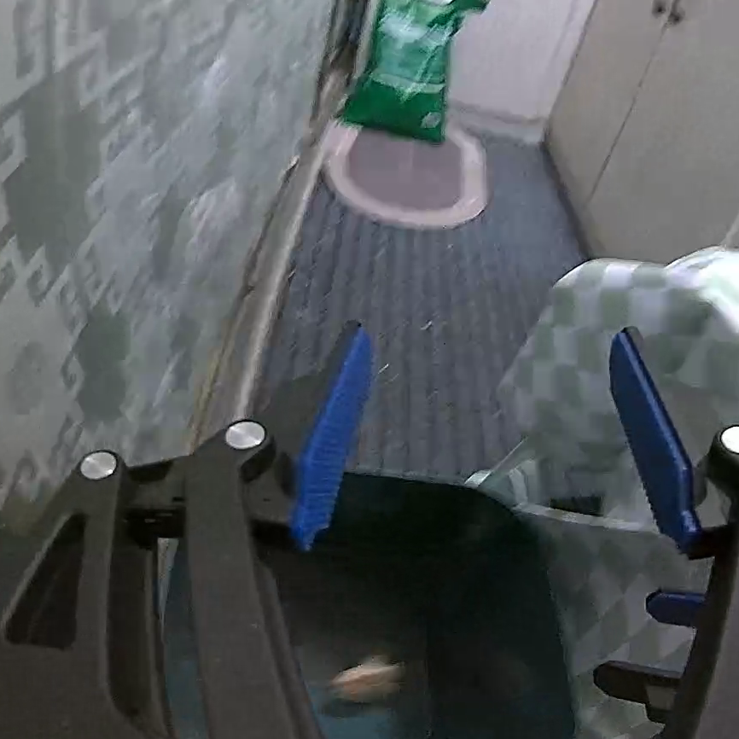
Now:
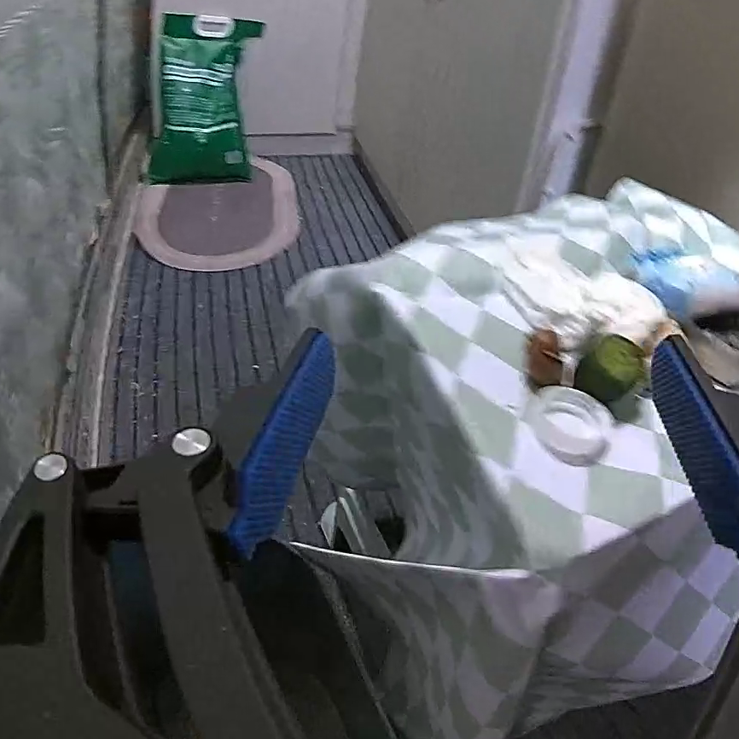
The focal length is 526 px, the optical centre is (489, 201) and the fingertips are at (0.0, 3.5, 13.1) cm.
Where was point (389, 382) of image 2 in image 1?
[687, 376]
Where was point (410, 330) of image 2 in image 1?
out of view
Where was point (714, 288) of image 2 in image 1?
out of view
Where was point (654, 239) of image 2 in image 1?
out of view
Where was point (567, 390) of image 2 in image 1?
out of view
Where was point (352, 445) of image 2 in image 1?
[594, 428]
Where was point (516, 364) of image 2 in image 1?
out of view
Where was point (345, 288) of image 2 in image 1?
[663, 288]
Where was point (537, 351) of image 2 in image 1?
out of view
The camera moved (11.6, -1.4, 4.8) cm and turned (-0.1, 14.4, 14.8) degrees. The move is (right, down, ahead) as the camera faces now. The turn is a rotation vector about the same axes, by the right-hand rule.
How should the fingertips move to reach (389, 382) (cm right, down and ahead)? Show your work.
In image 1: (687, 376)
Lens distortion: too large to triangulate
Depth by eye ~ 25.1 cm
Right of the camera ~ -5.0 cm
Down from the camera ~ 9.1 cm
From the fingertips = (right, down, depth) - fingertips = (-5.0, 9.1, 25.1) - (0.0, 3.5, 13.1) = (-5.0, 5.6, 12.0) cm
Between the fingers? no
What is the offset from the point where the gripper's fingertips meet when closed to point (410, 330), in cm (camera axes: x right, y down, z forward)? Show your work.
In image 1: out of view, so can't triangulate
Depth by eye ~ 21.8 cm
Right of the camera ~ -3.3 cm
Down from the camera ~ 5.5 cm
From the fingertips = (right, down, depth) - fingertips = (-3.3, 5.5, 21.8) - (0.0, 3.5, 13.1) = (-3.3, 2.0, 8.7) cm
Between the fingers? no
